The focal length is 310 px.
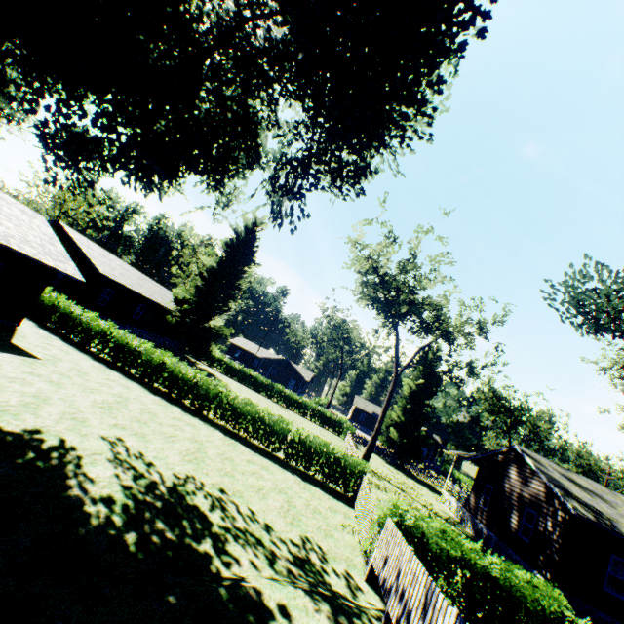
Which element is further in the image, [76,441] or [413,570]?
[76,441]

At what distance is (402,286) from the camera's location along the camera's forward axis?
28.8 meters

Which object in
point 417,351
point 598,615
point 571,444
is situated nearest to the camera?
point 598,615

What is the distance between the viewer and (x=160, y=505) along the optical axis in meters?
7.57

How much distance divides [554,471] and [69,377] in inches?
1007

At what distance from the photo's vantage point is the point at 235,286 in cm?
3872

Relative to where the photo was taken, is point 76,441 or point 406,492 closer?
point 76,441

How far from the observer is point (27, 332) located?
16.0 m

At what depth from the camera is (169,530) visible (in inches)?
270

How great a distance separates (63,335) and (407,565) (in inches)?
857

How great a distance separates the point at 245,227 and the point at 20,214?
2419cm

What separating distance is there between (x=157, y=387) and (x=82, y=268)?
14984 mm

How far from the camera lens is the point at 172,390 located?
1758 centimetres

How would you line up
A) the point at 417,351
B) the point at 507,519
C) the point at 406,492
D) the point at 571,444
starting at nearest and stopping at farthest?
the point at 507,519
the point at 406,492
the point at 417,351
the point at 571,444

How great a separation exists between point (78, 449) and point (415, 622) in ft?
27.9

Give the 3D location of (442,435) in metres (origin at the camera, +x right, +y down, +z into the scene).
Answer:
(32.83, 31.11, 78.69)

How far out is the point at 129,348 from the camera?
1864 centimetres

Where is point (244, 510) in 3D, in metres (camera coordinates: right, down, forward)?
(-2.03, 5.95, 9.35)

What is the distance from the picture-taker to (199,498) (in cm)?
874

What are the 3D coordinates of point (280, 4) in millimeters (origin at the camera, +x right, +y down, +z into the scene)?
(-1156, -11223, 11383)

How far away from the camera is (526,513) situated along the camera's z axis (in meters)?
17.7

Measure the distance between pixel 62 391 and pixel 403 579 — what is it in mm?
12112
